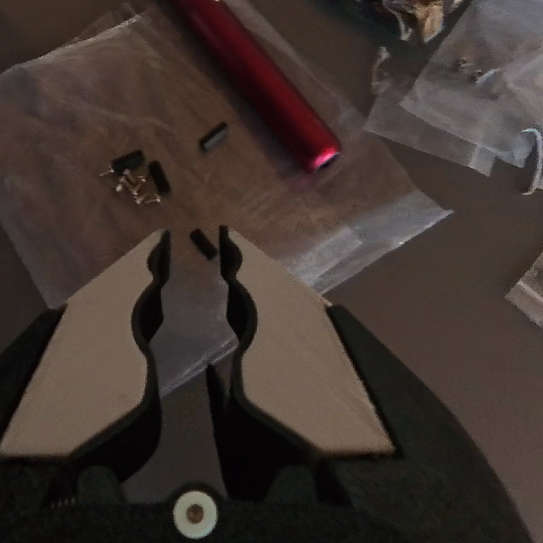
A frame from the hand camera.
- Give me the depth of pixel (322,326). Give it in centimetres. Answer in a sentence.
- The range from the camera to pixel (322,326) is 9 centimetres.
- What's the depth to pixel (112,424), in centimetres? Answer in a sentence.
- Pixel (112,424) lies at roughly 6 centimetres from the camera.
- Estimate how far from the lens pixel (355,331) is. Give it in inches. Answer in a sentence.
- The distance from the camera to pixel (355,331) is 4 inches.
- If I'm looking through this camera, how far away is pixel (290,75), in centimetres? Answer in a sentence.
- Looking through the camera, pixel (290,75) is about 20 centimetres away.
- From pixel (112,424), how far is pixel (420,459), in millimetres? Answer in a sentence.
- Pixel (420,459) lies at a distance from pixel (112,424) of about 52 millimetres.
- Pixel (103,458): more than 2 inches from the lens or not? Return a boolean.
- true
